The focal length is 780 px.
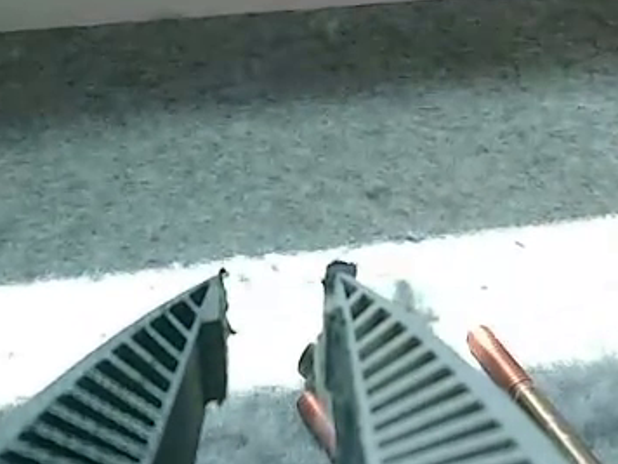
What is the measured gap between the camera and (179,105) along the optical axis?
38.5 cm

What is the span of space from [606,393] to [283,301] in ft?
0.368

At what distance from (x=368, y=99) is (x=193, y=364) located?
11.54 inches

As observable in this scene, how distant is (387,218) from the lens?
1.074 ft

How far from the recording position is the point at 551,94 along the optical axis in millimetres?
401

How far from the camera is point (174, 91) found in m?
0.394

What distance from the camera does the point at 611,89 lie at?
40.6 cm

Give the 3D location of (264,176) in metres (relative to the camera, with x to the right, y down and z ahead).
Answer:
(-0.020, -0.025, 0.345)

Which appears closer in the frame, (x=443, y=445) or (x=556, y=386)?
(x=443, y=445)

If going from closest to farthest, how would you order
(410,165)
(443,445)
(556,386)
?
1. (443,445)
2. (556,386)
3. (410,165)

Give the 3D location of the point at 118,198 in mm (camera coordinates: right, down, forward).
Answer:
(-81, -14, 330)

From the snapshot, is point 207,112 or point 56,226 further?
point 207,112

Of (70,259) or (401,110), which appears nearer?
(70,259)

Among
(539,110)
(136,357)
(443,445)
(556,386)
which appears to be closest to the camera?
(443,445)

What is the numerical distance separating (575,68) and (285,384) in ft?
0.842

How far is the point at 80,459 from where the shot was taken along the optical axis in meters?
0.091

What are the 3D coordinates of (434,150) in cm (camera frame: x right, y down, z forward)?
(5.8, -3.8, 36.3)

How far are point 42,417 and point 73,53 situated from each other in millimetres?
358

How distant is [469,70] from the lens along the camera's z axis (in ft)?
1.365

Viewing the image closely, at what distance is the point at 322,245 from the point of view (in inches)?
12.35

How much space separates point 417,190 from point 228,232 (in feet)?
0.279

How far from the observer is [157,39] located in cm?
43.2

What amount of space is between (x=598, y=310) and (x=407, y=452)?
22.5 centimetres
